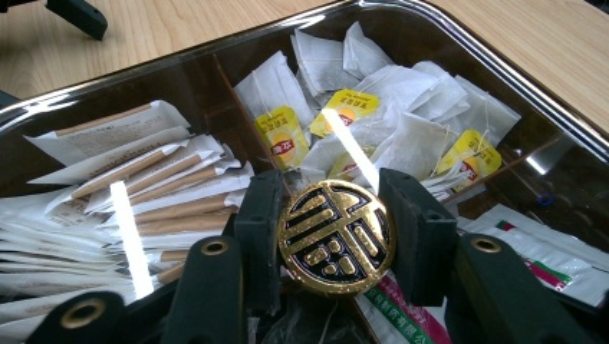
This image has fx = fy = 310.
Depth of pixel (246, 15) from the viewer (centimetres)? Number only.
27.7

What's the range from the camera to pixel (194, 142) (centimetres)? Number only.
17.1

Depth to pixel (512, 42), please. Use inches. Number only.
10.3

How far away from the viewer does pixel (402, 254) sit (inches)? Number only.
3.2

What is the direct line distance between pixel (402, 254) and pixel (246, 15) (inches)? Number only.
10.4

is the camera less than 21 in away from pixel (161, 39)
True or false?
True

